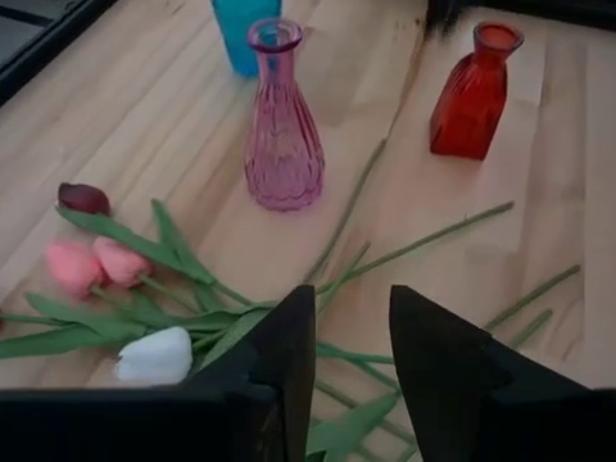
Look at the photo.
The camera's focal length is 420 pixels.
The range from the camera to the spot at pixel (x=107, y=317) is 30 centimeters.
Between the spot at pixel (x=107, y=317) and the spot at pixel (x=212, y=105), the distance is 24 centimeters.
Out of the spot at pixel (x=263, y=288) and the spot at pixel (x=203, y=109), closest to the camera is the spot at pixel (x=263, y=288).
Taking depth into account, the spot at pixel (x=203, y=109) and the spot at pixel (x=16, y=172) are 18 centimeters apart.
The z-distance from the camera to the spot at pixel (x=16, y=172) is 39 centimeters.
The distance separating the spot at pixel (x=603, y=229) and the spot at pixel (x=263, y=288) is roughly 29 centimeters.
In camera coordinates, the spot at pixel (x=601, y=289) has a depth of 32 centimeters.
